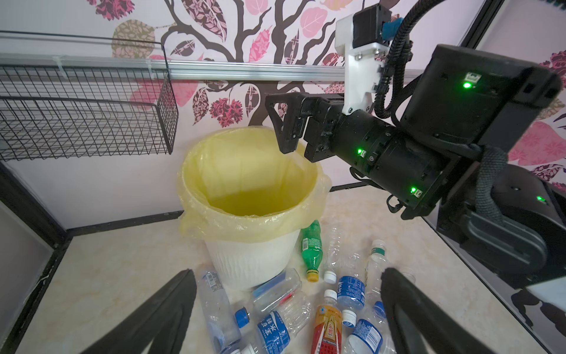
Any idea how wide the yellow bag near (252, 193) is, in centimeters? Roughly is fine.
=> The yellow bag near (252, 193): about 27 centimeters.
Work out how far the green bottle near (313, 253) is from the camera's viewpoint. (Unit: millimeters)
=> 533 millimeters.
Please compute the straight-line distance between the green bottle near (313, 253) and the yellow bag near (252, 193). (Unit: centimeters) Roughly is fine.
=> 24 centimeters or so.
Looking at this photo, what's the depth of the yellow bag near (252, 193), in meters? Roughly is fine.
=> About 0.60 meters from the camera.
